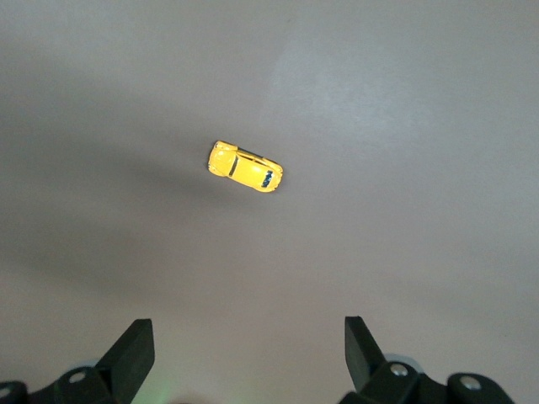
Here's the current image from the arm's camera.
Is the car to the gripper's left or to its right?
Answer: Left.
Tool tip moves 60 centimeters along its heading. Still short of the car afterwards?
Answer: No.
